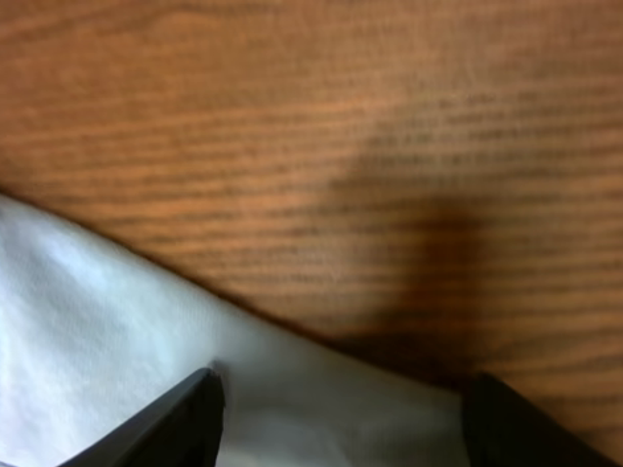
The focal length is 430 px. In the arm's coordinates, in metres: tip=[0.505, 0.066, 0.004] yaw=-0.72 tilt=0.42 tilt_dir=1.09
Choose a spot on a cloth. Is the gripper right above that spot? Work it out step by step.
Cloth: at (68, 331)
Going straight down, the gripper lands at: (344, 381)
Error right in the image ~ -0.075 m
Error up in the image ~ 0.009 m
Image right, in the arm's axes = (cos(yaw), sin(yaw)) = (cos(-0.72), sin(-0.72)) = (0.752, -0.659)
Image up, in the arm's axes = (-sin(yaw), cos(yaw)) = (0.659, 0.752)
Move = error right * image right + error up * image up = -0.075 * (0.752, -0.659) + 0.009 * (0.659, 0.752) = (-0.050, 0.056) m
New position = tip + move = (0.505, 0.066) + (-0.050, 0.056) = (0.455, 0.122) m
Length of the move = sqrt((-0.050)**2 + 0.056**2) = 0.075 m
Lined up (within 0.02 m)? 0.075 >= 0.02, so no
